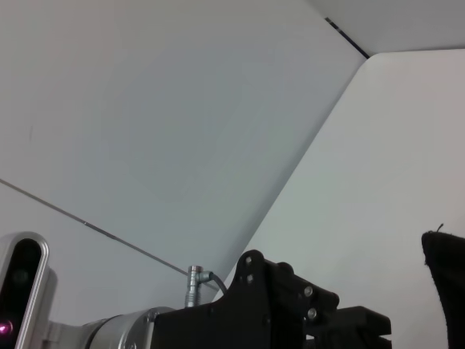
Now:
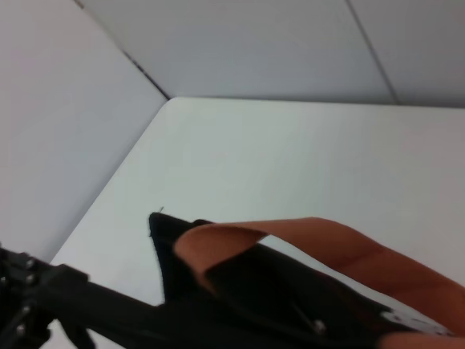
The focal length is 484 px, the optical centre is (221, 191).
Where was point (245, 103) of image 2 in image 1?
out of view
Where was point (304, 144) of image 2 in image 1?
out of view
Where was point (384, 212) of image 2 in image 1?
out of view
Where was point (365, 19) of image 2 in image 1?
out of view
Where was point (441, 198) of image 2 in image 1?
out of view
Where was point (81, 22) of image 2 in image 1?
out of view
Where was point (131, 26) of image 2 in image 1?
out of view
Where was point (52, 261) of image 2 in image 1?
[255, 235]
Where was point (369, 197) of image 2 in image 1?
out of view
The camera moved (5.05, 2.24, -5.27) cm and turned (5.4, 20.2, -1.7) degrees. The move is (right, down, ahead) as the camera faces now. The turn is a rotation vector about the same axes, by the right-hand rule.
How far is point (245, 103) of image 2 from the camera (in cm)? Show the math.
Match in image 1: out of view, so can't triangulate
Depth by eye ≈ 64.2 cm
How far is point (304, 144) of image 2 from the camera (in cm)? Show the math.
Match in image 1: out of view, so can't triangulate
Depth by eye ≈ 52.5 cm
